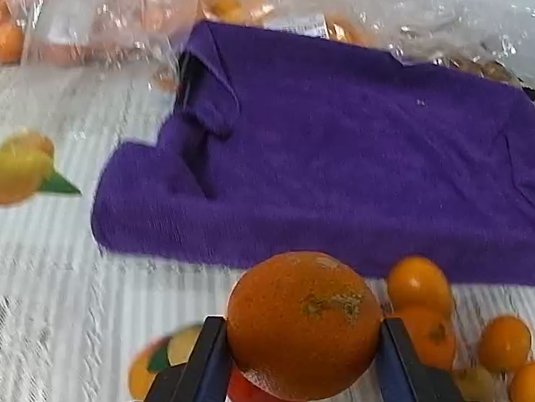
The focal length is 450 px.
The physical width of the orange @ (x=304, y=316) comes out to 3.8 centimetres.
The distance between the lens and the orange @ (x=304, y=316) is 10.4 centimetres.
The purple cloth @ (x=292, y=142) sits 30.9 centimetres from the camera.
